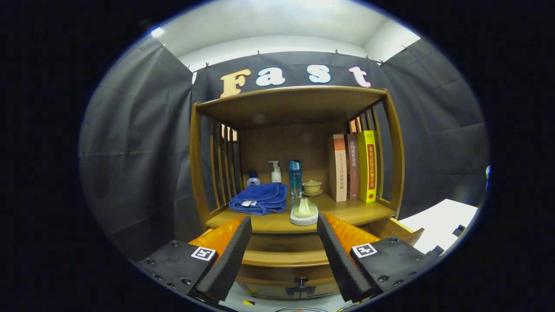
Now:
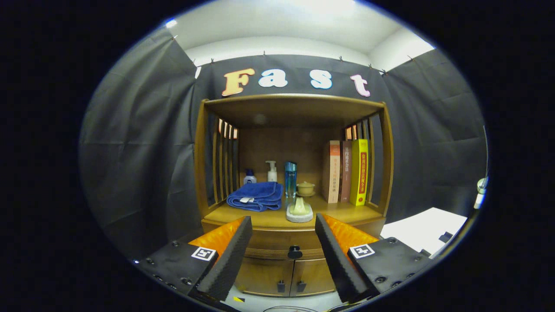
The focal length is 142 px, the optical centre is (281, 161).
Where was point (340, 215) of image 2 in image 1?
[349, 214]
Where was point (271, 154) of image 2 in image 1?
[274, 153]
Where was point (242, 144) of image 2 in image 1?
[242, 145]
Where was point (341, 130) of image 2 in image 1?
[345, 123]
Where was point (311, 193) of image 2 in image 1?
[318, 191]
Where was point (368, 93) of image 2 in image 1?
[369, 84]
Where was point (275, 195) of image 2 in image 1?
[279, 197]
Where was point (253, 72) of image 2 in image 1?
[249, 72]
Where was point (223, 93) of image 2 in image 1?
[220, 96]
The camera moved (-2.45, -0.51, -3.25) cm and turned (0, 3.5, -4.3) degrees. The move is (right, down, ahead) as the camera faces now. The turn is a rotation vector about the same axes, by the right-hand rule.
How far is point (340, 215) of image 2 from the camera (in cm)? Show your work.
Match in image 1: (349, 214)
Lens distortion: too large to triangulate
Depth by eye: about 39.0 cm
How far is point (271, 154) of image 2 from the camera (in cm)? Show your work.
Match in image 1: (274, 153)
Lens distortion: small
With the camera's turn undone = (274, 153) rotated by (0, -3.5, 4.3) degrees = (266, 152)
Shift in x = 266 - 271 = -5 px, too small to triangulate
Depth by eye: about 71.3 cm
